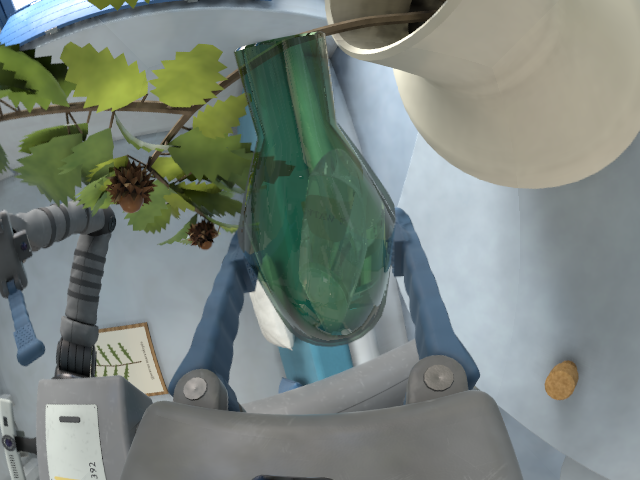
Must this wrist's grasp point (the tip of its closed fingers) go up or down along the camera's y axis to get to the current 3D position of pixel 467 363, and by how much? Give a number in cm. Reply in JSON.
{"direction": "down", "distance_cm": 4.0}

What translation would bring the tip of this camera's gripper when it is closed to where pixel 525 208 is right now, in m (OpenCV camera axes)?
(0.231, -0.035, 0.044)

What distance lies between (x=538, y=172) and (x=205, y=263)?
1687 mm

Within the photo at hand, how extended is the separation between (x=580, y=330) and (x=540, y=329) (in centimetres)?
5.5

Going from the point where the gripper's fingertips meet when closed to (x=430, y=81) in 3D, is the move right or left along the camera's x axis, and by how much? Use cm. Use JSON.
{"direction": "right", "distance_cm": 7.3}

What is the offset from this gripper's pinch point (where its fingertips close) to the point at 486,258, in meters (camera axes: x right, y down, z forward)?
(0.215, 0.025, 0.104)

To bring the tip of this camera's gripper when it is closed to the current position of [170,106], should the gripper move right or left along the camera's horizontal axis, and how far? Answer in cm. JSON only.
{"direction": "left", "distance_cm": 9.3}

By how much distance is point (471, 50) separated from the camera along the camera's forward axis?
0.238ft

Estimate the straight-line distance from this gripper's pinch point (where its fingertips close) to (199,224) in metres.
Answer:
0.18

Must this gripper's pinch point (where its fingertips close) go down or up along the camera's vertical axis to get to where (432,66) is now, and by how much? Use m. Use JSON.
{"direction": "up", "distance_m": 0.080}

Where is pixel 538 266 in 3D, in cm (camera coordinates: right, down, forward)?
(24.7, 3.0, 21.3)

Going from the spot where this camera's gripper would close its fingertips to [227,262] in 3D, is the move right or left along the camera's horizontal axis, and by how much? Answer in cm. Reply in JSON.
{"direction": "left", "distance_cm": 5.5}

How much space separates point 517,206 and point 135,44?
1570 mm

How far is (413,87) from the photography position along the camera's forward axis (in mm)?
168

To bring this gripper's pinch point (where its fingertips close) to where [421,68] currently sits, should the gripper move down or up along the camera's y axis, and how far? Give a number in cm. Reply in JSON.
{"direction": "up", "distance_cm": 8.2}

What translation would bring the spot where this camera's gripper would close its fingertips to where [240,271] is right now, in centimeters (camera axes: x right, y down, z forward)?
(-4.8, 2.0, -3.2)

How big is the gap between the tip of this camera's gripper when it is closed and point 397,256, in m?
0.06

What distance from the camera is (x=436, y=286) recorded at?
10.0 centimetres

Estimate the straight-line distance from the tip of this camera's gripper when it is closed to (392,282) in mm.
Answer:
1057

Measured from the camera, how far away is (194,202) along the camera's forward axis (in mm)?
213
